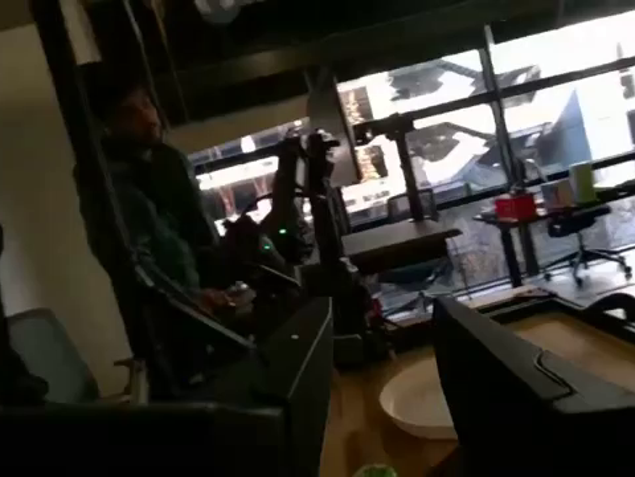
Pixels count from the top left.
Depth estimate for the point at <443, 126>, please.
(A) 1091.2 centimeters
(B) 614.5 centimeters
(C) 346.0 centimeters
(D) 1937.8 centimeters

C

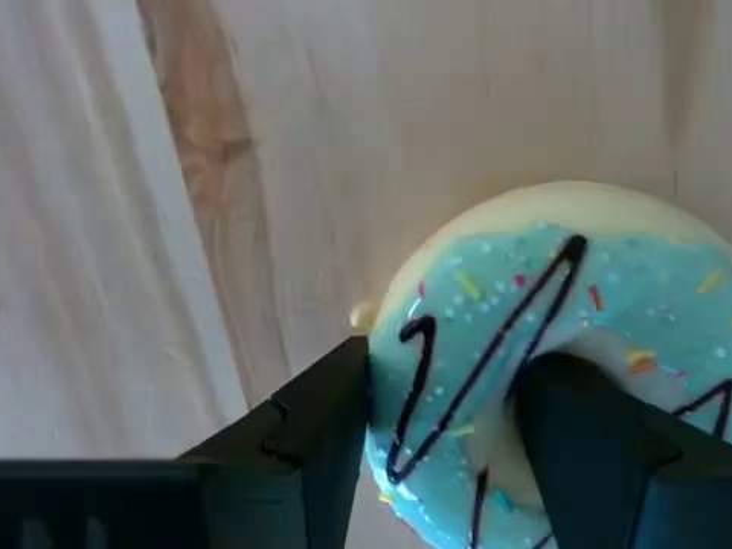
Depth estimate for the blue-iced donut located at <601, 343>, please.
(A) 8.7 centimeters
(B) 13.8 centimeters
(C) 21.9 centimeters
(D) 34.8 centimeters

A

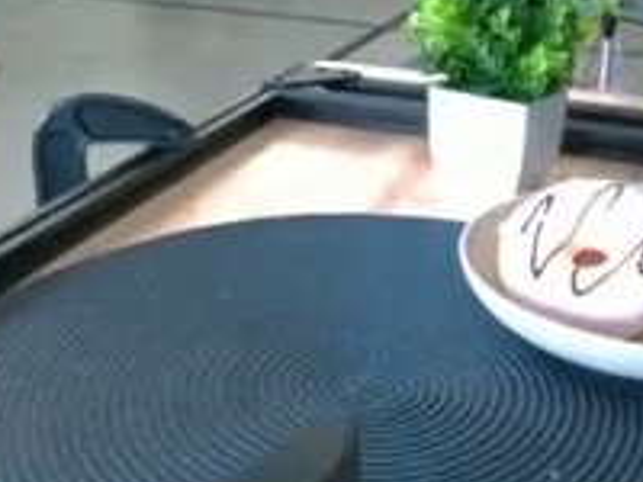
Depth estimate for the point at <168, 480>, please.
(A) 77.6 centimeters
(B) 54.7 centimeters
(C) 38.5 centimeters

C

